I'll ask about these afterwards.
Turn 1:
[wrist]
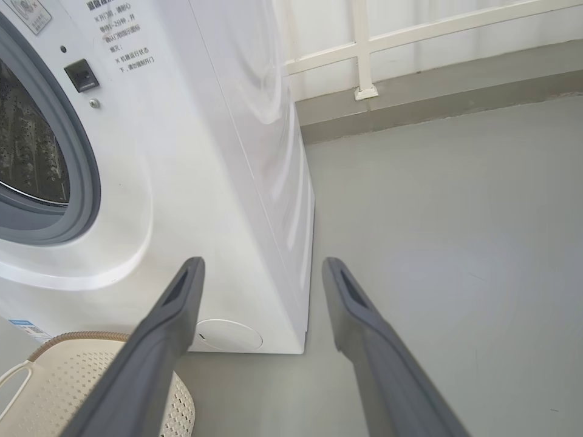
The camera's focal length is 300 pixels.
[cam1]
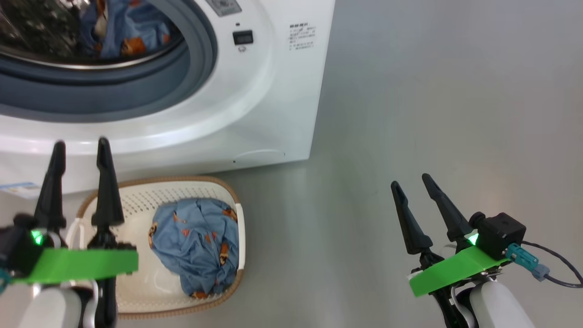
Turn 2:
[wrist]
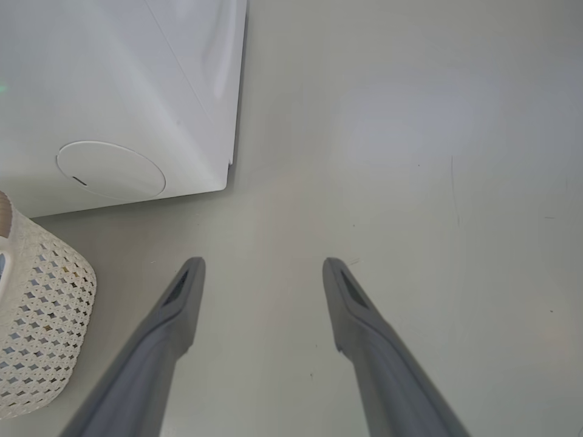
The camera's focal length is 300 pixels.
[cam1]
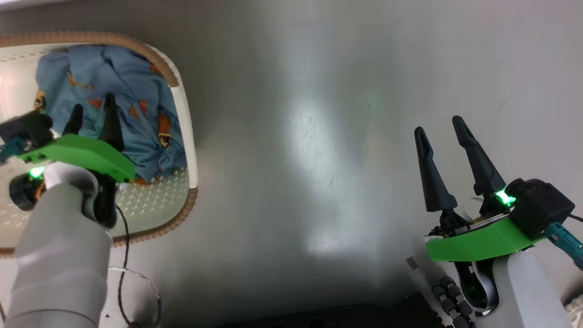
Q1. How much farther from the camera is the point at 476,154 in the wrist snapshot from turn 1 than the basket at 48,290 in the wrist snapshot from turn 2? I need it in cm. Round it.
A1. 49 centimeters.

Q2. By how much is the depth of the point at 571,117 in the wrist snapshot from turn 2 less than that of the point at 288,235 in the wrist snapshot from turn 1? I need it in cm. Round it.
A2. 13 centimeters.

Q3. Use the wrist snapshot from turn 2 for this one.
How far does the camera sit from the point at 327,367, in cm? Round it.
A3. Approx. 24 centimeters.

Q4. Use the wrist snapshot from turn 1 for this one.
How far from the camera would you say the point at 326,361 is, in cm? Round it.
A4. Approx. 45 centimeters.

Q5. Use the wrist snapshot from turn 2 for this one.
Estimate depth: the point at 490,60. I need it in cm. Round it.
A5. Approx. 35 centimeters.

